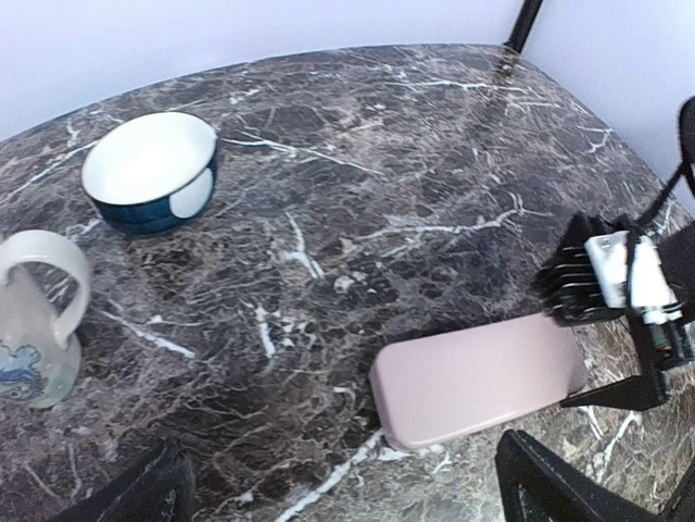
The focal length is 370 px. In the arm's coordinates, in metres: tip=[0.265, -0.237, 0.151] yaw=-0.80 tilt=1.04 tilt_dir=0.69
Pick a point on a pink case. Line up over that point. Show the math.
Pink case: pixel (445, 386)
Spot straight below the gripper: (314, 478)
Error right in the image: about 0.080 m
Error up in the image: about 0.053 m
Image right, in the arm's axes = (cos(yaw), sin(yaw)) = (cos(-0.80), sin(-0.80)) = (0.697, -0.717)
Image up, in the arm's axes = (-sin(yaw), cos(yaw)) = (0.717, 0.697)
Move = error right * image right + error up * image up = 0.080 * (0.697, -0.717) + 0.053 * (0.717, 0.697) = (0.094, -0.020) m
Goal = tip + move = (0.265, -0.237) + (0.094, -0.020) = (0.359, -0.257) m
Distance to move = sqrt(0.094^2 + (-0.020)^2) = 0.096 m
Lined up already (within 0.02 m)? 0.096 >= 0.02, so no
